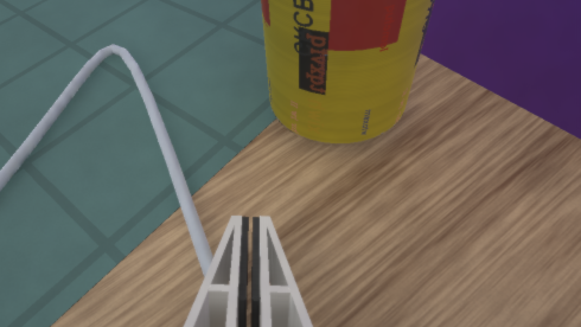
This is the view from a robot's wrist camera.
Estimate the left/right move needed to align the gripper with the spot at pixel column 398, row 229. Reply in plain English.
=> Roughly 47mm right for the spot at pixel column 398, row 229.
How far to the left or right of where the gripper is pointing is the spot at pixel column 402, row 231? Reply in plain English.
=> That's 47mm right.
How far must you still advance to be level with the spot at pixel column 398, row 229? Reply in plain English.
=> 9mm in the pointing direction.
